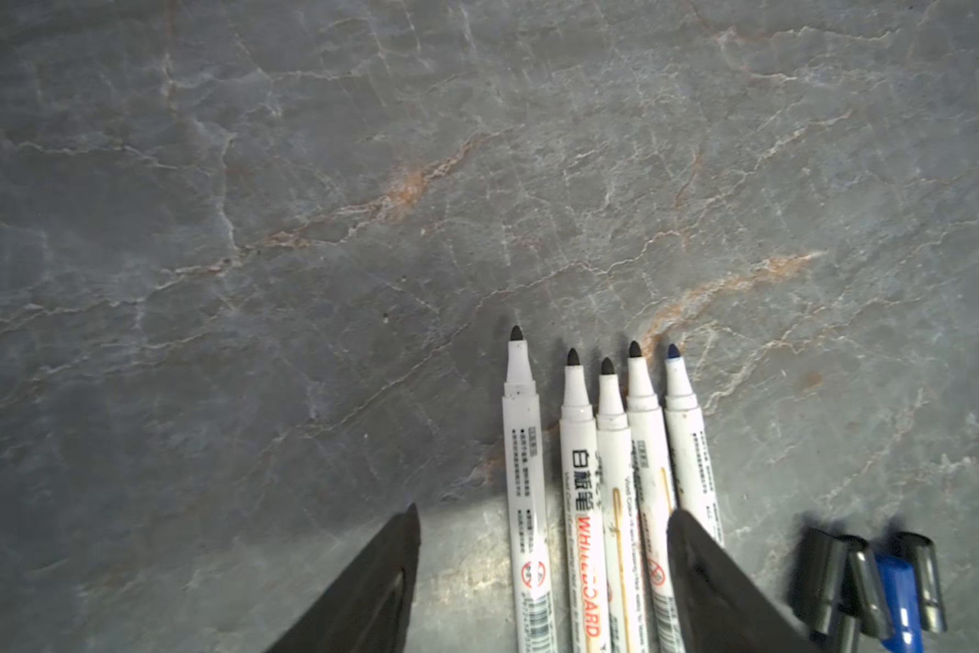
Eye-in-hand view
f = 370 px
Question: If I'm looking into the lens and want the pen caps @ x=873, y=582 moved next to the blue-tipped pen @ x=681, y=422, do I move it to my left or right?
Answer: right

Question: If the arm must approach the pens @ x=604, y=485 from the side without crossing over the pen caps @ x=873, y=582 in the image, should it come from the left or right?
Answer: left

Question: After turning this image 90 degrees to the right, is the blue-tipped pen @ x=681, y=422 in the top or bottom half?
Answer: bottom

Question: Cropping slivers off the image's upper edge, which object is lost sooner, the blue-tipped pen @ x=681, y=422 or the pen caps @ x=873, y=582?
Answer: the blue-tipped pen

